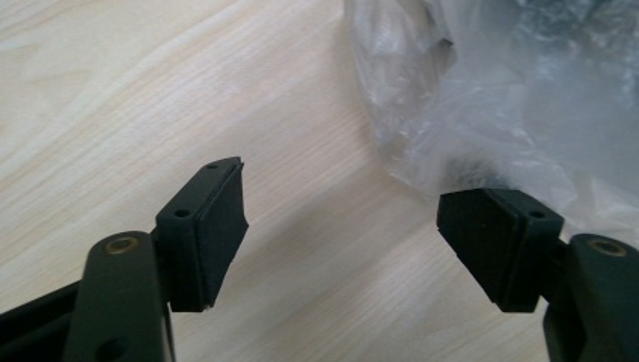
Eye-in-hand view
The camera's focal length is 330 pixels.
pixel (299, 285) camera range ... 0.13 m
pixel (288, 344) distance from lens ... 0.13 m
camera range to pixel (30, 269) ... 0.13 m
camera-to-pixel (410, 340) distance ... 0.13 m
